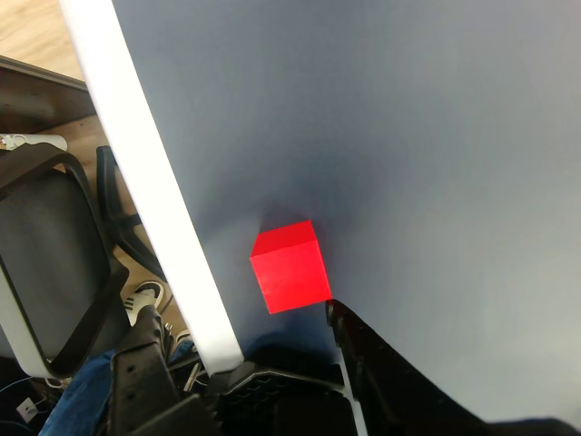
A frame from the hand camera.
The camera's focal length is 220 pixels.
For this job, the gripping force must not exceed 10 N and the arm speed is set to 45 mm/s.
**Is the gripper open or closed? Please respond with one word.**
Open

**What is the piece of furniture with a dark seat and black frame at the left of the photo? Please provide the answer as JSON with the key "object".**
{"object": "chair"}

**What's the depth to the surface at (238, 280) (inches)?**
6.4

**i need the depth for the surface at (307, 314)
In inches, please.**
6.7

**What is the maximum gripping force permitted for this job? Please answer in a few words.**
10 N

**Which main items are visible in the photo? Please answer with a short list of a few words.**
Red cube, grey tabletop, chair, shoe, black gripper

